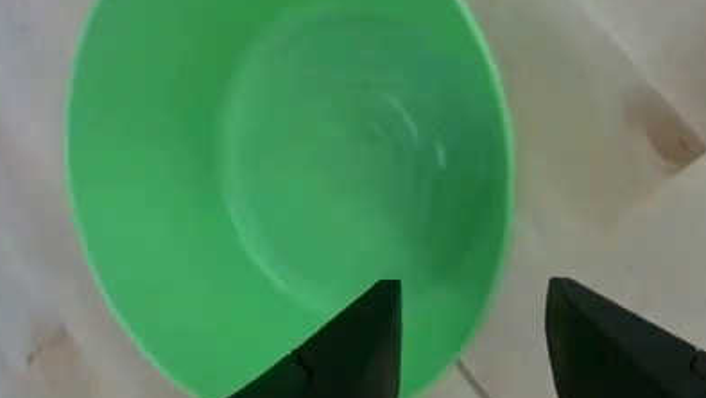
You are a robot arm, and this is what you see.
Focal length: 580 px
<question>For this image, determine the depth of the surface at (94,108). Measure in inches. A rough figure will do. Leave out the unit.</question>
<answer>6</answer>
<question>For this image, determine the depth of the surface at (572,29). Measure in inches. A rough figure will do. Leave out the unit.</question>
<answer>5</answer>
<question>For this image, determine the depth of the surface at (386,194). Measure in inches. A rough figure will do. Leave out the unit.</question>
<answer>7</answer>
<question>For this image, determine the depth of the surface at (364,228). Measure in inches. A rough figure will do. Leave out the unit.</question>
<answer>7</answer>
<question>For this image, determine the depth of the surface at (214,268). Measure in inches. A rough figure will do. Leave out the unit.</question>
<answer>7</answer>
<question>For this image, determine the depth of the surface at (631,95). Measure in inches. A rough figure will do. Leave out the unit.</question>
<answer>5</answer>
